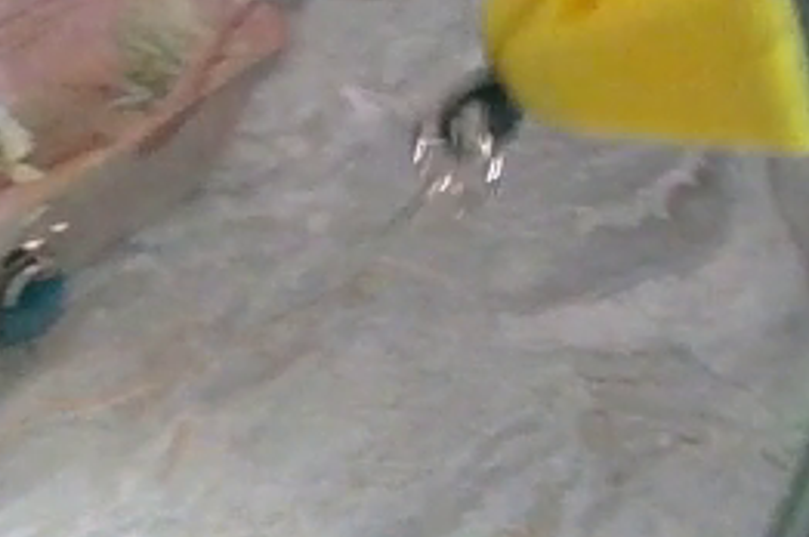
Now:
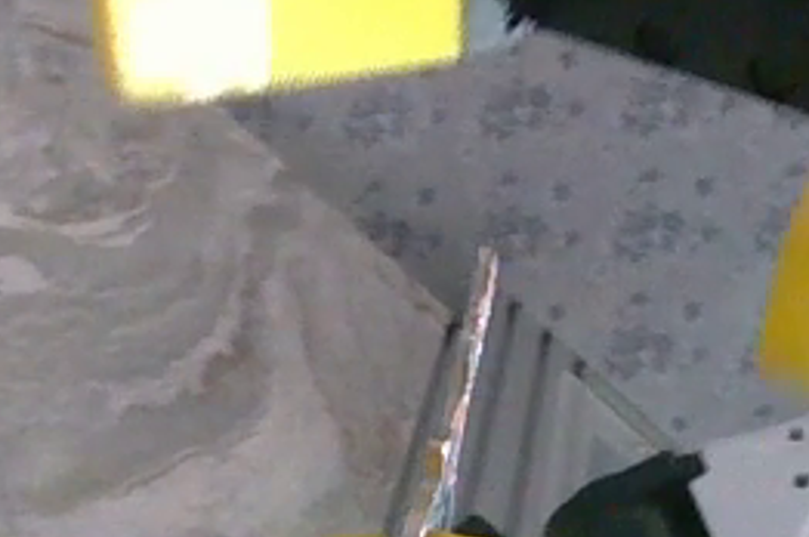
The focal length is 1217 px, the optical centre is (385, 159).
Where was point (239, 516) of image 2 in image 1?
[699, 330]
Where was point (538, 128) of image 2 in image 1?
out of view
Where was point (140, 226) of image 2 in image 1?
hidden
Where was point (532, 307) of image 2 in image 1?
out of view
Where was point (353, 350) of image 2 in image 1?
out of view
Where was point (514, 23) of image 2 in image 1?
moved
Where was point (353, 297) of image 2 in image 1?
out of view
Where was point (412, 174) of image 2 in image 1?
out of view
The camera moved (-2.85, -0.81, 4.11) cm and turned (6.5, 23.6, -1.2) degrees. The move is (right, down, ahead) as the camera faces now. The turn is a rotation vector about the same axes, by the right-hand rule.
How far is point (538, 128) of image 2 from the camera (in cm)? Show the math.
Same point in image 1: out of view, so can't triangulate
Depth ≈ 74.8 cm
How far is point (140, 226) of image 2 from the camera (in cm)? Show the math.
Same point in image 1: hidden, so can't triangulate
Depth ≈ 58.7 cm
